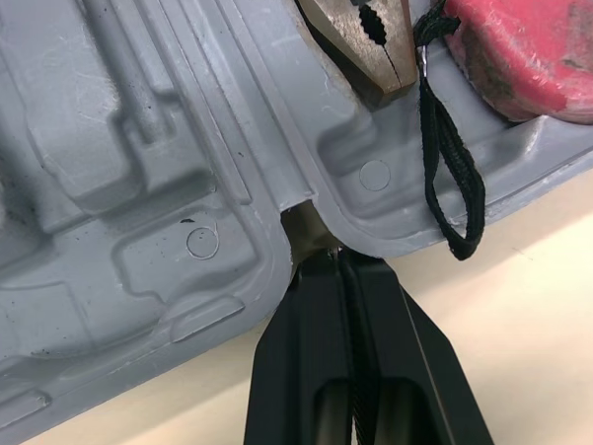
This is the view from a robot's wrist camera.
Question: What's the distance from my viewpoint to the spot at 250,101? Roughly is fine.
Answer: 9 cm.

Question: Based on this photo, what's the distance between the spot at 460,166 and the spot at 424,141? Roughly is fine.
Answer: 1 cm.

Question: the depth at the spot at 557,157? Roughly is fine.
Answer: 9 cm.

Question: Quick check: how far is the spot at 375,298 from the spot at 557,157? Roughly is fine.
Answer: 6 cm.

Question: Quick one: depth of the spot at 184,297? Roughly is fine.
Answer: 9 cm.

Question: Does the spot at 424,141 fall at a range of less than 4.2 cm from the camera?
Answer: No.

